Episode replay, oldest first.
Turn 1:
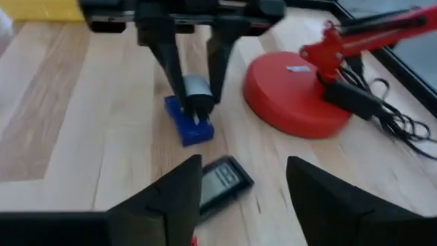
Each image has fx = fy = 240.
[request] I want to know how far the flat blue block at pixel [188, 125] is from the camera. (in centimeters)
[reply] 23.9 cm, roughly.
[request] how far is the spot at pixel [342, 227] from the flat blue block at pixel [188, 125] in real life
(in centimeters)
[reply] Just about 18.9 cm.
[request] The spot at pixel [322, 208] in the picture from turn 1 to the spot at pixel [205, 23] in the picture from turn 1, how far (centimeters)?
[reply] About 20.1 cm apart.
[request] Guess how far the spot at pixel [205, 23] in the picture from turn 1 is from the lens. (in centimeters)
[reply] Somewhere near 22.7 cm.
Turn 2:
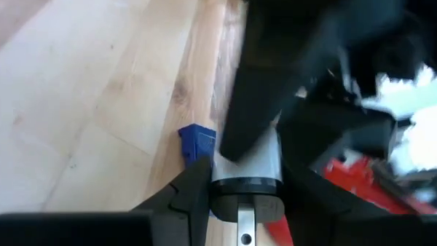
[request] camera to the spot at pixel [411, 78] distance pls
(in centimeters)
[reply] Roughly 11.7 cm.
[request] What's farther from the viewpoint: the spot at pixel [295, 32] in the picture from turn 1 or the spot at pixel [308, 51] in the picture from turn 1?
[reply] I think the spot at pixel [295, 32] in the picture from turn 1.
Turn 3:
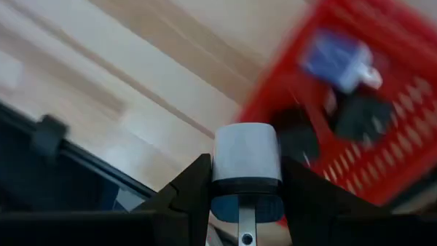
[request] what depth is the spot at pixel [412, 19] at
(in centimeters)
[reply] About 15.5 cm.
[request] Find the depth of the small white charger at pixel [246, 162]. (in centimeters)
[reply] I'd estimate 8.7 cm.
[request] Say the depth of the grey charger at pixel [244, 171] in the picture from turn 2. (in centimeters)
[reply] It's roughly 8.5 cm from the lens.
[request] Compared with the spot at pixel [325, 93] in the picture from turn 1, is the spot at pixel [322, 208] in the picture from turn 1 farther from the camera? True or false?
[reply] False
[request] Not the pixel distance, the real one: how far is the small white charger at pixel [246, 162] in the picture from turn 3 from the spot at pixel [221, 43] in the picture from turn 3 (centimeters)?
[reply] Estimated: 12.1 cm.
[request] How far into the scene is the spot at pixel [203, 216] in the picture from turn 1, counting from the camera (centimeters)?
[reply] About 18.7 cm from the camera.
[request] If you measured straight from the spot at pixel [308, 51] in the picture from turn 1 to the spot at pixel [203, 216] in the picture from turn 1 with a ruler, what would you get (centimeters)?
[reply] I'd say 21.7 cm.
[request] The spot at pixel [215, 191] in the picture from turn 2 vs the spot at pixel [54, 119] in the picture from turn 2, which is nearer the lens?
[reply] That's the spot at pixel [215, 191] in the picture from turn 2.
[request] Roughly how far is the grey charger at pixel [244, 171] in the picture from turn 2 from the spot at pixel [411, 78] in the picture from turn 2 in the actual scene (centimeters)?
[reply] Around 10.2 cm.
